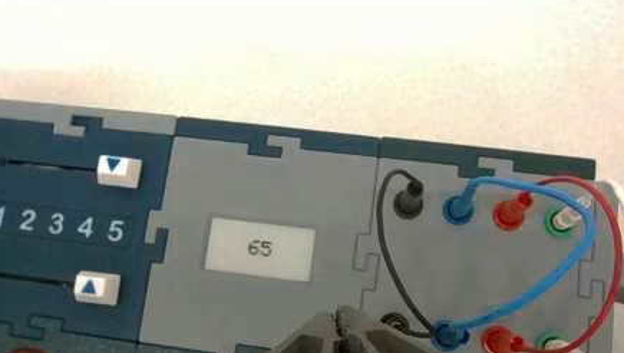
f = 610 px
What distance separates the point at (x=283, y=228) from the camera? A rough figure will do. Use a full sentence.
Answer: Looking through the camera, the point at (x=283, y=228) is about 28 cm away.
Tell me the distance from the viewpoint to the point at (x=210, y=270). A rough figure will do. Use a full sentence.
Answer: The camera is separated from the point at (x=210, y=270) by 28 cm.
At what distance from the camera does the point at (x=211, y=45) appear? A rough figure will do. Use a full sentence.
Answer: The distance between the camera and the point at (x=211, y=45) comes out to 41 cm.
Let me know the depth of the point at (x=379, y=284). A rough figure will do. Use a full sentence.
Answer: The photo places the point at (x=379, y=284) at a depth of 27 cm.
